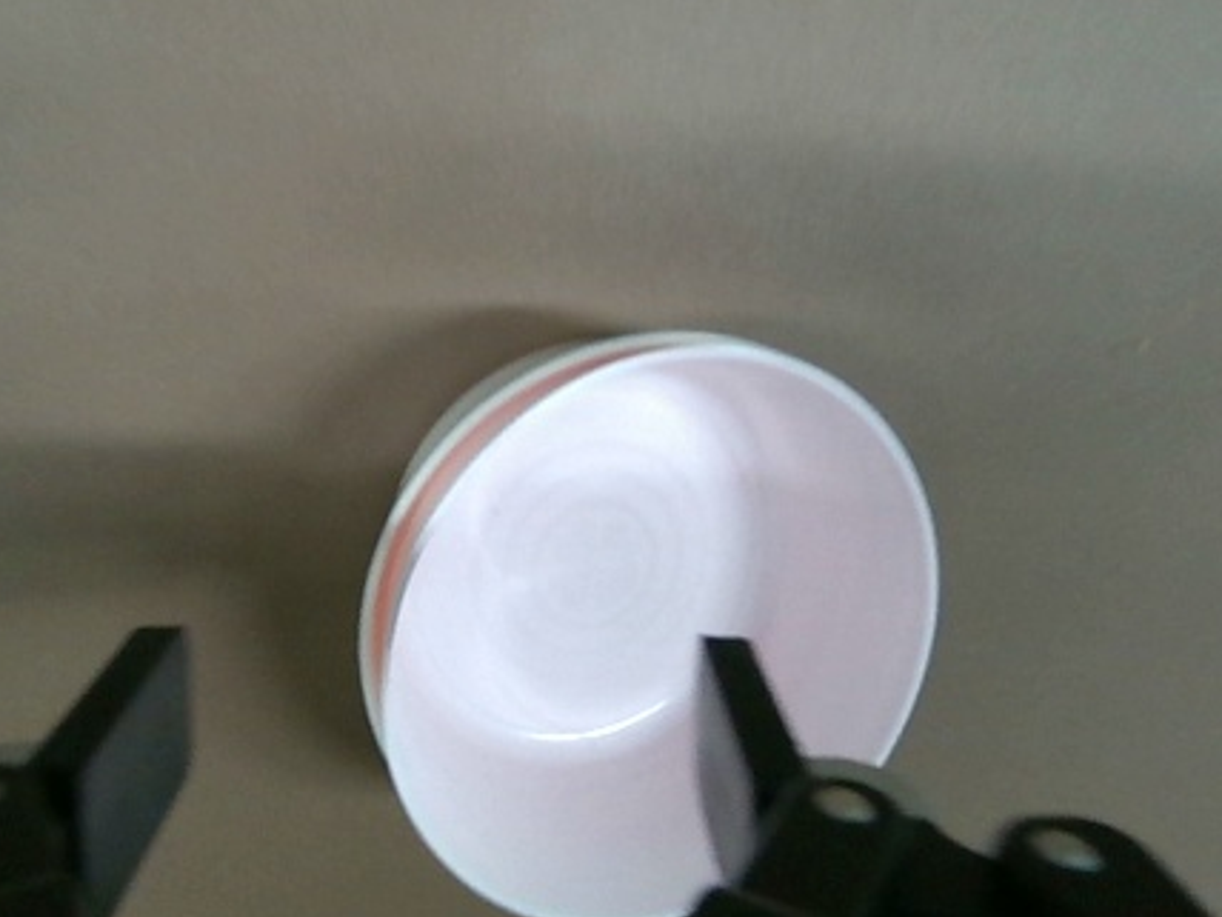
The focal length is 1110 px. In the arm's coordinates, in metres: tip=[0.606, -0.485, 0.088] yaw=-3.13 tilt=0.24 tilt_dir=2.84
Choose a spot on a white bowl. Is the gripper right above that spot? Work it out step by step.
White bowl: at (449, 464)
Where the gripper would land: (403, 602)
Error right in the image: about 0.011 m
Error up in the image: about 0.023 m
Image right, in the arm's axes = (cos(yaw), sin(yaw)) = (cos(-3.13), sin(-3.13)) = (-1.000, -0.012)
Image up, in the arm's axes = (-sin(yaw), cos(yaw)) = (0.012, -1.000)
Move = error right * image right + error up * image up = 0.011 * (-1.000, -0.012) + 0.023 * (0.012, -1.000) = (-0.011, -0.023) m
Goal = tip + move = (0.606, -0.485) + (-0.011, -0.023) = (0.595, -0.508) m
Length of the move = sqrt((-0.011)^2 + (-0.023)^2) = 0.025 m
Lined up (within 0.02 m)? 0.025 >= 0.02, so no
